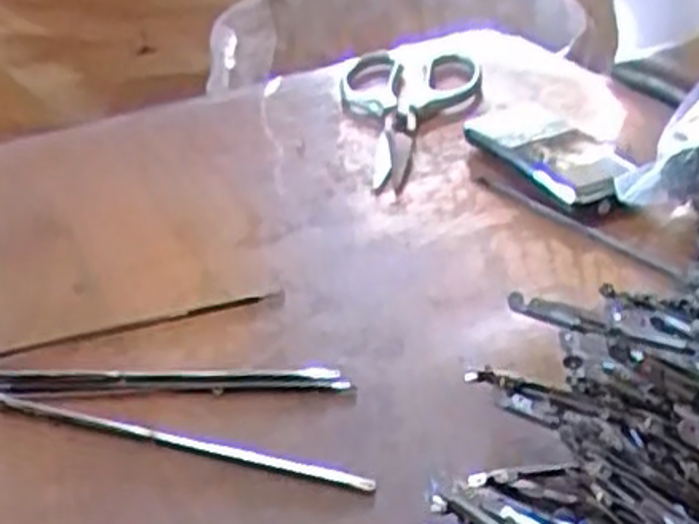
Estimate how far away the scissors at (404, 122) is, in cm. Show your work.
Edges: (340, 97), (481, 97)
True size across the line of sight ~ 9.0 cm
Size in the image = 481 - 340 = 141 px
Focal length ~ 980 px
Distance = focal length * true size / size in the image = 980 * 9.0 / 141 = 62.6 cm
